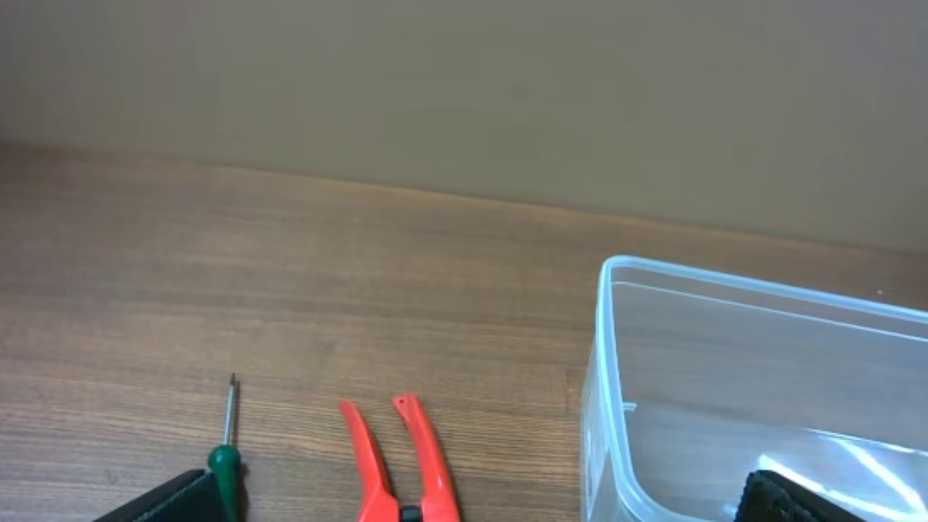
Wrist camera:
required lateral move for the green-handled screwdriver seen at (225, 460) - Left
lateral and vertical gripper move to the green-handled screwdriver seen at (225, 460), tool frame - Left 0.132 m; down 0.120 m
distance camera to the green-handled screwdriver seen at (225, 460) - 0.275 m
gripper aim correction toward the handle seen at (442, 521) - Left 0.020 m; down 0.136 m
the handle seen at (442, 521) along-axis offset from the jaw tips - 0.117 m
